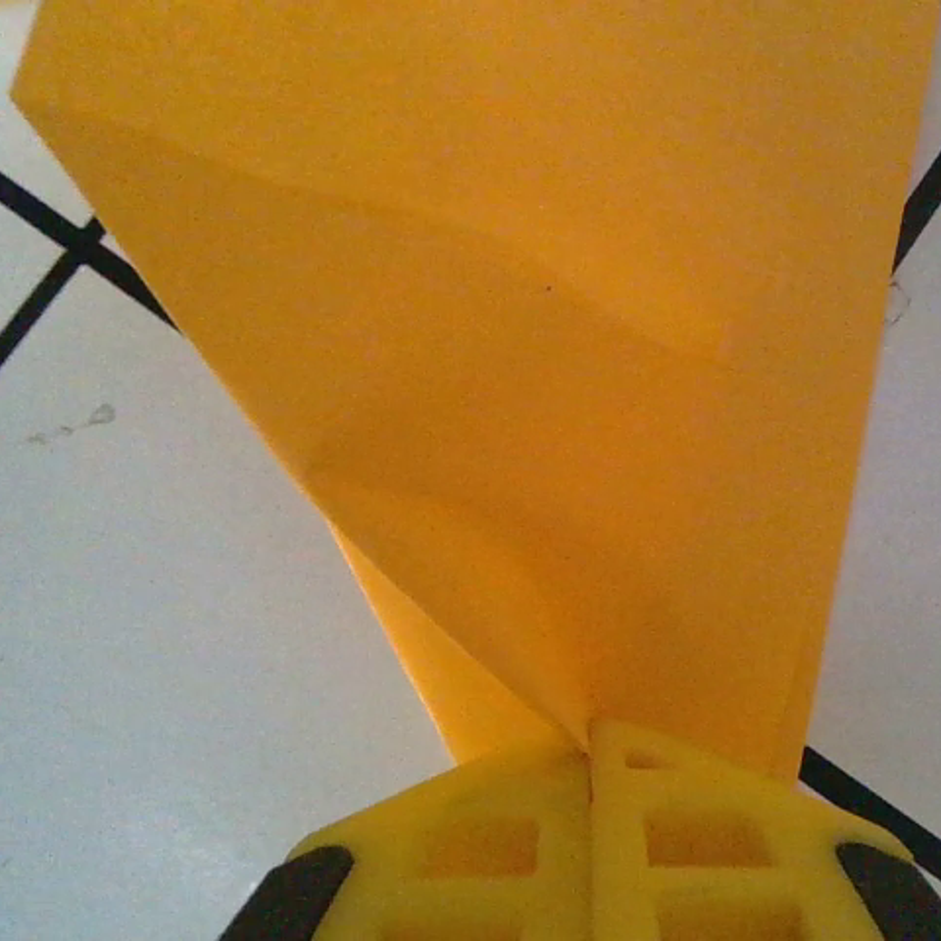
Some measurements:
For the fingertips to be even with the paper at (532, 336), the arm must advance 4 cm.
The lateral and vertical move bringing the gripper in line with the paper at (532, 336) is 1 cm left and 4 cm up.
